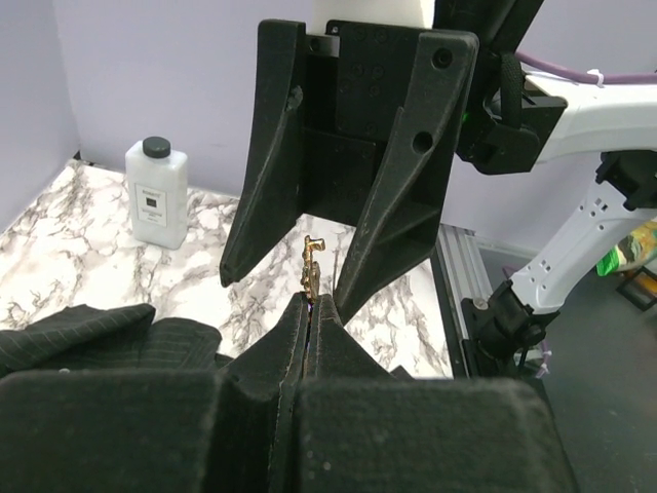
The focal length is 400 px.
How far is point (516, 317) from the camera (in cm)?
58.1
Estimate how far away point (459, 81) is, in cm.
15.7
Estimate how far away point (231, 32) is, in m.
0.633
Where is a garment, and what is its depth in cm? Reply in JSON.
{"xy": [80, 338], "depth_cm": 44.0}
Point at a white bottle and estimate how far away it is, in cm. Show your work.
Position in the image: (156, 168)
Opposite edges: (129, 193), (186, 193)
Size in the image = 186 − 129 = 57 px
Real size ≈ 7.8 cm
Distance = focal length × real size ÷ size in the image = 400 × 7.8 ÷ 57 = 54.7 cm
